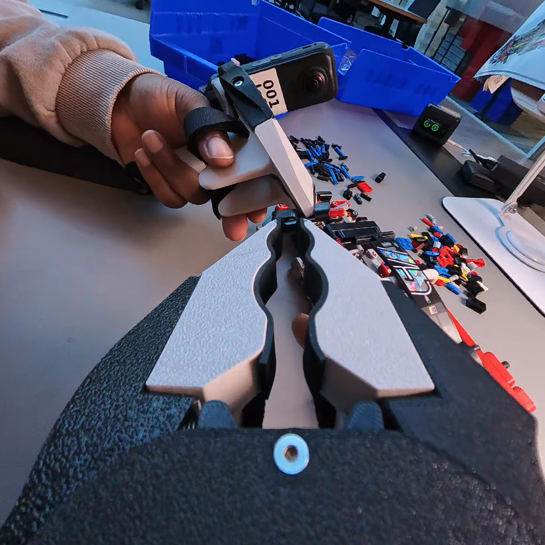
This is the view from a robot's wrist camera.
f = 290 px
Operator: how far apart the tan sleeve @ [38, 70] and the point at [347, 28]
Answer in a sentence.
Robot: A straight line from the tan sleeve @ [38, 70] to the point at [347, 28] would be 70.4cm long.
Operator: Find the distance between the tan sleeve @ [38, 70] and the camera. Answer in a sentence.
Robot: The depth of the tan sleeve @ [38, 70] is 21.1cm.
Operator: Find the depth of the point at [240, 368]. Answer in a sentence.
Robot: Seen from the camera, the point at [240, 368] lies at a depth of 7.0cm.
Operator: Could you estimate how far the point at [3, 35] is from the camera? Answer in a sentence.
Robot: Along the camera's viewing axis, the point at [3, 35] is 22.0cm out.
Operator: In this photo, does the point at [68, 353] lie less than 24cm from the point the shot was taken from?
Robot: yes
